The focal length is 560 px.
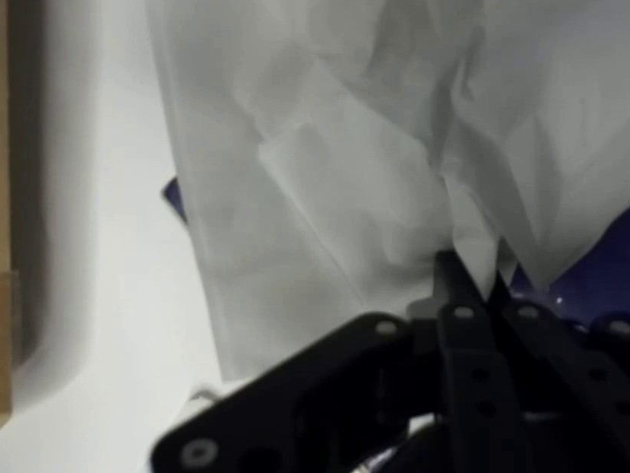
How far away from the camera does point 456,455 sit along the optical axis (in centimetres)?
7.5

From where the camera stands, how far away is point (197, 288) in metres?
0.22

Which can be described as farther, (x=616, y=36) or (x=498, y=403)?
(x=616, y=36)

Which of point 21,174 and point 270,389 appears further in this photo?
point 21,174

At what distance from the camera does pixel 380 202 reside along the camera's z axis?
15.6 centimetres

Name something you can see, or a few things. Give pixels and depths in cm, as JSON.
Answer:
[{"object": "tissue", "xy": [364, 142], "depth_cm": 15.7}]

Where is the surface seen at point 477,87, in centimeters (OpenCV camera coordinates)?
(4.4, -4.0, 14.6)

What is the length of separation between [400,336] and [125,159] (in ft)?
0.46

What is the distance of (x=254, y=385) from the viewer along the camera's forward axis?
0.338 ft

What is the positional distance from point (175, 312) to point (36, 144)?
0.267ft

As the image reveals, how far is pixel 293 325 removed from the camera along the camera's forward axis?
182 mm

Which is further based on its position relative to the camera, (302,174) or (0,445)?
(0,445)

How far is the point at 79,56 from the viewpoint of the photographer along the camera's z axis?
207mm

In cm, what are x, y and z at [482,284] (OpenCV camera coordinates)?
(4.3, 1.2, 14.1)

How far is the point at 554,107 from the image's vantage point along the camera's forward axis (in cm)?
14.3

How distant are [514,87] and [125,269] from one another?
0.520ft

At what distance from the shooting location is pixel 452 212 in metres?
0.15

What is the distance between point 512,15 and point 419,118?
0.04m
